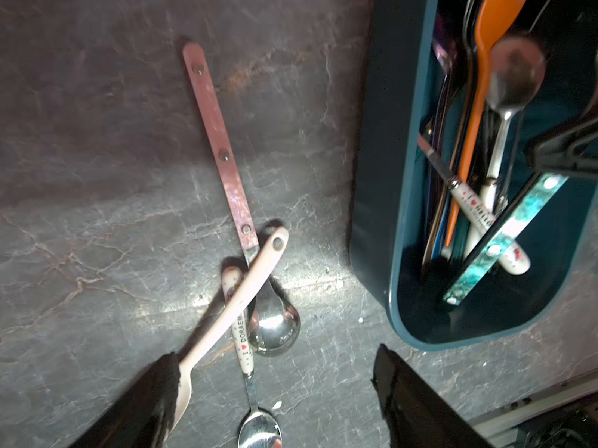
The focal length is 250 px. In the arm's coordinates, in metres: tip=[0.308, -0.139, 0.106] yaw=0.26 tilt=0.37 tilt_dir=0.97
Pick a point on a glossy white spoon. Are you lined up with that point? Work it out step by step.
Glossy white spoon: at (233, 306)
Spot straight below the gripper: (245, 275)
Gap right in the picture ≈ -0.010 m
Gap up in the picture ≈ -0.018 m
Picture right, in the arm's axes = (cos(yaw), sin(yaw)) = (cos(0.26), sin(0.26)) = (0.966, 0.257)
Picture up, in the arm's axes = (-sin(yaw), cos(yaw)) = (-0.257, 0.966)
Move = gap right × picture right + gap up × picture up = -0.010 × (0.966, 0.257) + (-0.018) × (-0.257, 0.966) = (-0.005, -0.020) m
New position = tip + move = (0.308, -0.139) + (-0.005, -0.020) = (0.303, -0.159) m
Distance to move = √((-0.005)² + (-0.020)²) = 0.021 m
Lined up (within 0.02 m)? 0.021 ≥ 0.02, so no
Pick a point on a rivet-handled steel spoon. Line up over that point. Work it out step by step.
Rivet-handled steel spoon: at (218, 155)
Spot straight below the gripper: (245, 275)
Gap right in the picture ≈ -0.013 m
Gap up in the picture ≈ 0.074 m
Picture right, in the arm's axes = (cos(yaw), sin(yaw)) = (cos(0.26), sin(0.26)) = (0.966, 0.257)
Picture up, in the arm's axes = (-sin(yaw), cos(yaw)) = (-0.257, 0.966)
Move = gap right × picture right + gap up × picture up = -0.013 × (0.966, 0.257) + 0.074 × (-0.257, 0.966) = (-0.032, 0.068) m
New position = tip + move = (0.308, -0.139) + (-0.032, 0.068) = (0.276, -0.071) m
Distance to move = √((-0.032)² + 0.068²) = 0.075 m
Already lined up (within 0.02 m)? 0.075 ≥ 0.02, so no
